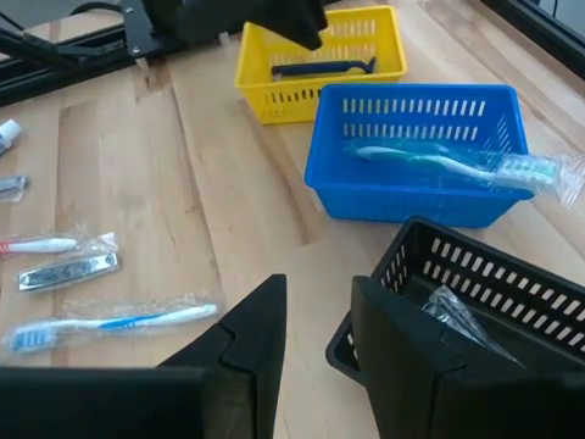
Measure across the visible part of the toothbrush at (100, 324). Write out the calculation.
True size ~ 16.2 cm
Edges: (8, 341), (214, 304)
Size in pixels = sqrt((214 - 8)**2 + (341 - 304)**2) = 209 px
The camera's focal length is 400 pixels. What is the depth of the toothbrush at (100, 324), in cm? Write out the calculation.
Distance from the camera = focal length * true size / size in pixels = 400 * 16.2 / 209 = 31.0 cm
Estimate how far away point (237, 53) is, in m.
0.482
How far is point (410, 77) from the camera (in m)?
0.419
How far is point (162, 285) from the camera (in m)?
0.317
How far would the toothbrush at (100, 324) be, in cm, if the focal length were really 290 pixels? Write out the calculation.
Distance from the camera = focal length * true size / size in pixels = 290 * 16.2 / 209 = 22.5 cm
